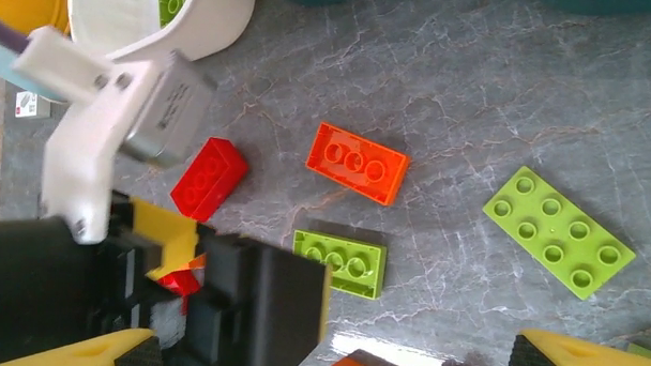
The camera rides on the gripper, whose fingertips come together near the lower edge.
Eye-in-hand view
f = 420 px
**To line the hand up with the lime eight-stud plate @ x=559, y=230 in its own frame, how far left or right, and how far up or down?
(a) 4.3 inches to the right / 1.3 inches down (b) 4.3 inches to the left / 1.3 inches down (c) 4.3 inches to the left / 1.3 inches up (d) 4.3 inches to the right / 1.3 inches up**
a

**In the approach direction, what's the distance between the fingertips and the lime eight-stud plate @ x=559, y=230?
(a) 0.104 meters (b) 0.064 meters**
a

